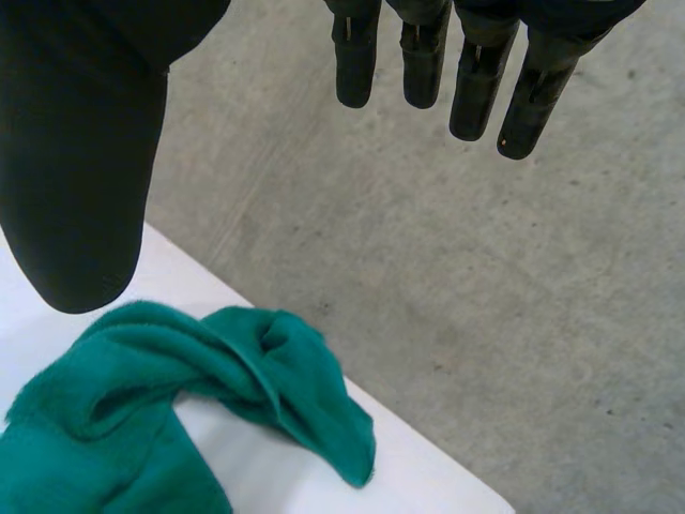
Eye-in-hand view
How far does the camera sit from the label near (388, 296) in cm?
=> I don't see the label anywhere in the frame.
